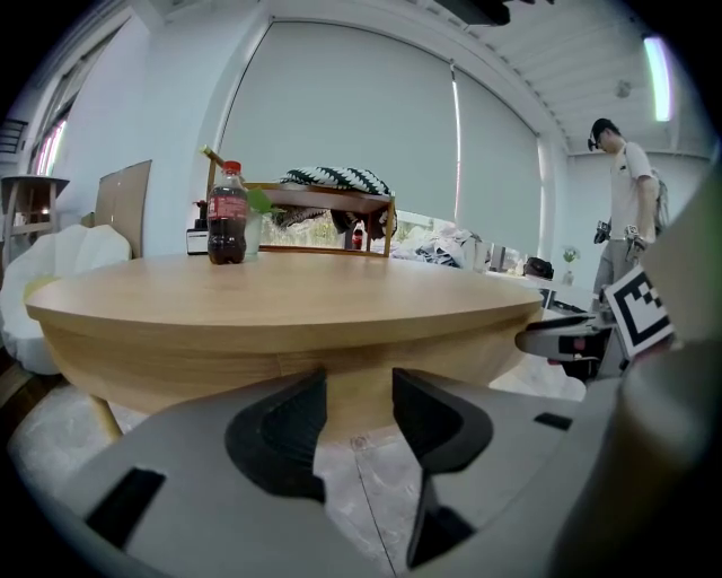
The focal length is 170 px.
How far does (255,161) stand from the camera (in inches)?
31.07

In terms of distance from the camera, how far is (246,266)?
0.217 metres

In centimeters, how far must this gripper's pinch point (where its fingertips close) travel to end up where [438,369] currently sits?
5.7

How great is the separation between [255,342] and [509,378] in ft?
3.262

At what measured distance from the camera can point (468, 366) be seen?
0.135 m

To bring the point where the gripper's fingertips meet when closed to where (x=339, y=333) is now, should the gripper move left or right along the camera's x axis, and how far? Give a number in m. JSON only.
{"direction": "left", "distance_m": 0.019}

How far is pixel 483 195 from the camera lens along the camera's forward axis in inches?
49.00

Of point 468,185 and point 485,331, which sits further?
point 468,185

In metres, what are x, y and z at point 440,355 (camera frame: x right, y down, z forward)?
(0.061, 0.050, 0.120)

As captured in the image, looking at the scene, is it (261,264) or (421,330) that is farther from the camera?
(261,264)

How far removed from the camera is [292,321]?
3.11 inches

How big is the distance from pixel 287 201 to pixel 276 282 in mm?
668

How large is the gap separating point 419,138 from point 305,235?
1.111 meters

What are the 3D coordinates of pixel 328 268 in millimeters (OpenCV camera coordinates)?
(-50, -34, 261)

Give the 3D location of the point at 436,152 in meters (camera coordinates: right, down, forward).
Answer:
(0.574, -1.058, 1.044)

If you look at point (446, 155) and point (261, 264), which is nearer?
point (261, 264)

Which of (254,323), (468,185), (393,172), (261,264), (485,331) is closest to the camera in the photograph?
(254,323)

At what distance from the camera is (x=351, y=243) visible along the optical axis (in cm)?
103.3

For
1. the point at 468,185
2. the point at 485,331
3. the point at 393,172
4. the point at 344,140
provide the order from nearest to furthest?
1. the point at 485,331
2. the point at 344,140
3. the point at 393,172
4. the point at 468,185

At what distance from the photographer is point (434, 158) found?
105.4cm

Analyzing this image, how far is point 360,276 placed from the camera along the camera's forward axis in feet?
0.699

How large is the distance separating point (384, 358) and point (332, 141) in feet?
4.120

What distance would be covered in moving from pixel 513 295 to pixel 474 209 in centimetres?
149.8

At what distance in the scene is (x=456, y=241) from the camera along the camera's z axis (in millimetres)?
1114

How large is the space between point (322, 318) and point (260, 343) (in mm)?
33

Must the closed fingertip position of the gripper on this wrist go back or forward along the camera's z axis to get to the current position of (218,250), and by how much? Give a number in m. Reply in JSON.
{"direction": "forward", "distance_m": 0.099}

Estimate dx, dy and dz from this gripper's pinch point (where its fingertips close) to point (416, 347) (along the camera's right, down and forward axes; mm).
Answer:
(30, -14, 1)
